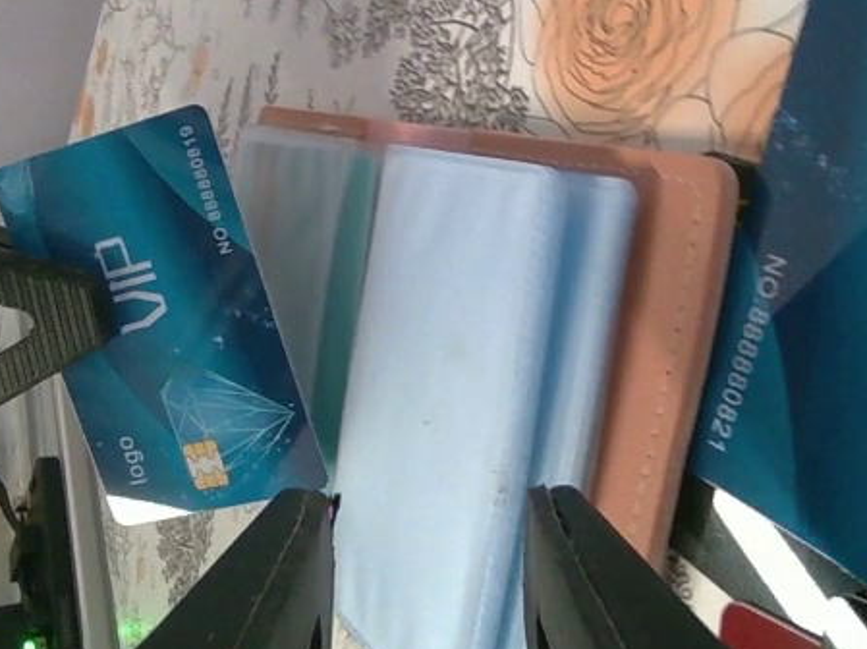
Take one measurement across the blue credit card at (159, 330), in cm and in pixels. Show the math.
Physical span ≈ 8.5 cm
Endpoints: (95, 135), (218, 508)
Apparent span = √((218 - 95)² + (508 - 135)²) = 393 px
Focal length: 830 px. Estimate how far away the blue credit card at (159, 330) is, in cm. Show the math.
Distance = focal length · physical span / apparent span = 830 · 8.5 / 393 = 18.0 cm
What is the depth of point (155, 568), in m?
0.30
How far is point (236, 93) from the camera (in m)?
0.27
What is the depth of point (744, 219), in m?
0.11
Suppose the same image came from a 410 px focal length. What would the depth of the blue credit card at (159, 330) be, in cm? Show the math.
Distance = focal length · physical span / apparent span = 410 · 8.5 / 393 = 8.9 cm
